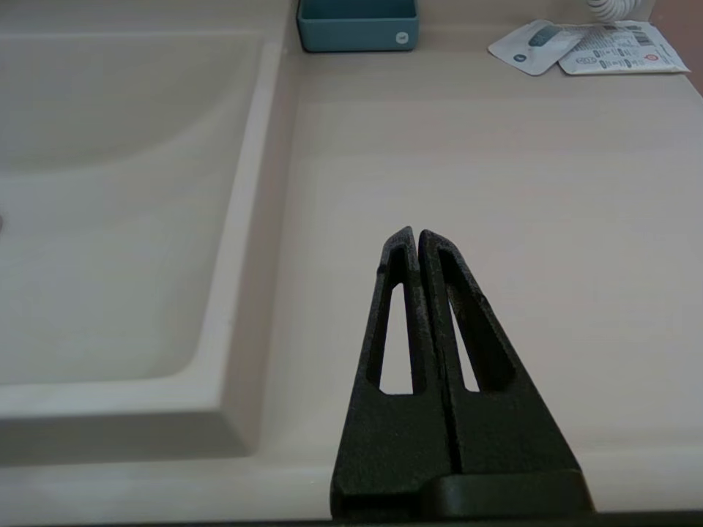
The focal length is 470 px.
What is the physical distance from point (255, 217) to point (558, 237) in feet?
0.63

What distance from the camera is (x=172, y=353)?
0.30 meters

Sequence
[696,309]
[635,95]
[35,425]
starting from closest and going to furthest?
[35,425], [696,309], [635,95]

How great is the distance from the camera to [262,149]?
30.3 centimetres

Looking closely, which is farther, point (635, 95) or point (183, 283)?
point (635, 95)

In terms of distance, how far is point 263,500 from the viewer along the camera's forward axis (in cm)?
22.0

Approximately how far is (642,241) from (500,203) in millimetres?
95

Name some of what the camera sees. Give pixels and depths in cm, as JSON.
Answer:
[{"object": "bare counter", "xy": [575, 241], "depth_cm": 29.7}]

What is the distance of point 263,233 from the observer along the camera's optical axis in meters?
0.29

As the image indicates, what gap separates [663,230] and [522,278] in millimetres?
109

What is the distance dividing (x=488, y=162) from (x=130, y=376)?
0.28m

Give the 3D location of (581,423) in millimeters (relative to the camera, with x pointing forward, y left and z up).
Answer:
(226, -116, -80)

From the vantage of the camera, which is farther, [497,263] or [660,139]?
[660,139]

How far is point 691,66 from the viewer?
501mm

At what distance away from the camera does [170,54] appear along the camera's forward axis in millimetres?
397

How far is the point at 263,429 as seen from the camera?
24.1 cm

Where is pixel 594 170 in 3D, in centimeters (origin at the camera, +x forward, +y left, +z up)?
(33.6, -18.2, 7.0)

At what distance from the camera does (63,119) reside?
429mm
